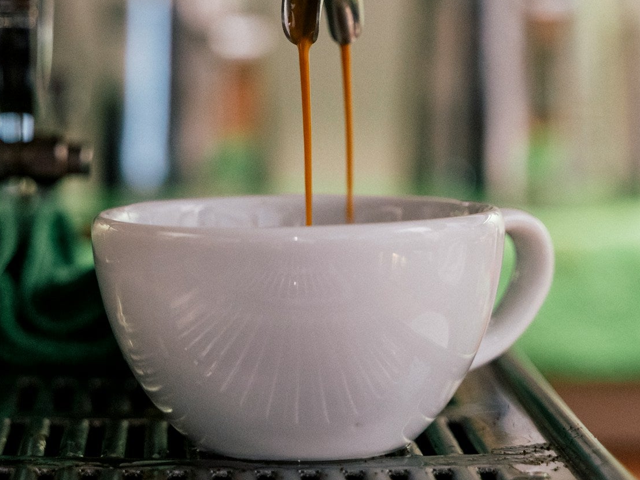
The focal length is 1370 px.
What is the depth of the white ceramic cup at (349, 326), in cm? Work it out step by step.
Endpoints: (97, 274), (553, 274)
True span ≈ 10.2 cm
Span in pixels = 553 - 97 = 456 px
Distance = focal length · true span / span in pixels = 1370 · 10.2 / 456 = 30.6 cm
